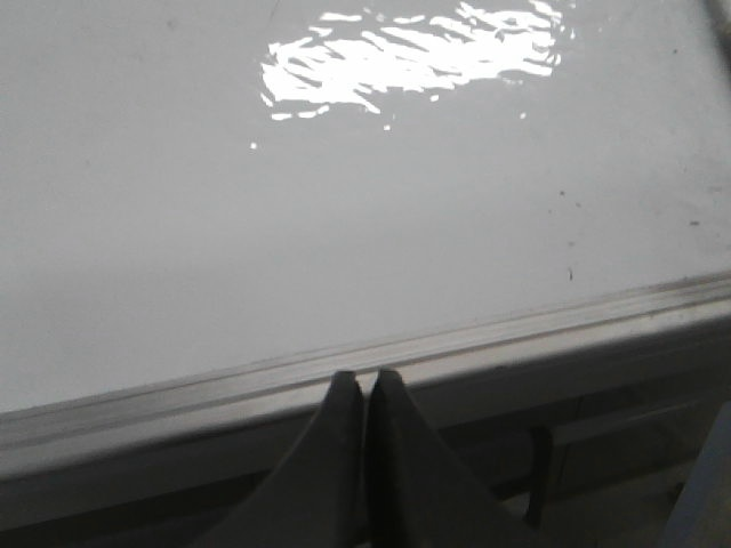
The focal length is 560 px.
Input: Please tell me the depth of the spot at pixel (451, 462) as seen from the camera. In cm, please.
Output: 8.0cm
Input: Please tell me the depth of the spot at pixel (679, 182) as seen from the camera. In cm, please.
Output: 23.3cm
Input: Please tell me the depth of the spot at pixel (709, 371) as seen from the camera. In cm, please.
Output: 22.0cm
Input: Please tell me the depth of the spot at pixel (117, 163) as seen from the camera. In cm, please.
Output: 19.5cm
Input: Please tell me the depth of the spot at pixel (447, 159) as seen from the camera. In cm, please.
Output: 21.7cm
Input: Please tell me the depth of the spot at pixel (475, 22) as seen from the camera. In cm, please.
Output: 23.0cm
